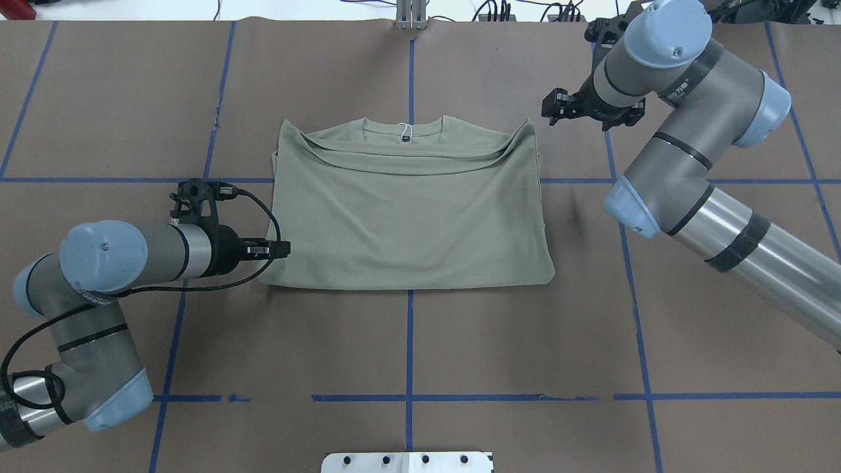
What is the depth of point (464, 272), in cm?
81.8
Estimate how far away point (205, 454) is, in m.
0.72
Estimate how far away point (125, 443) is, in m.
0.73
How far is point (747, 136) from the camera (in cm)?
51.4
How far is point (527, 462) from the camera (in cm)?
72.5
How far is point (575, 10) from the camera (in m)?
1.16
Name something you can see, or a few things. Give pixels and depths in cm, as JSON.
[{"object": "red cylinder bottle", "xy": [12, 10], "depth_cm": 112.2}, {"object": "aluminium frame post", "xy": [410, 14], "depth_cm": 99.1}]
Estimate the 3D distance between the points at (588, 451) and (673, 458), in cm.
13.5
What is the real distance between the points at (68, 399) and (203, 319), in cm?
28.1
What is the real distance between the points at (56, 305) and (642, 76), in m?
0.73
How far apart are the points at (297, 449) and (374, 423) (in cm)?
12.6
